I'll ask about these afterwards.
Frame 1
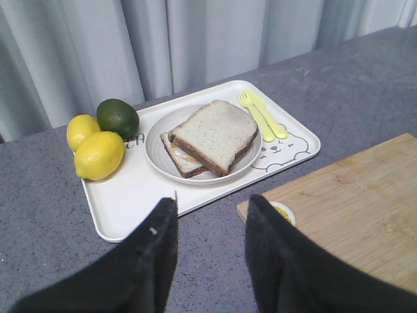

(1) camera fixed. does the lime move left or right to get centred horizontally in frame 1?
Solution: right
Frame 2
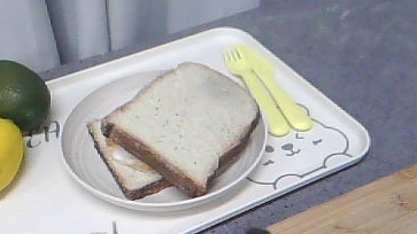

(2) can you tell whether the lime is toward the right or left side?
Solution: left
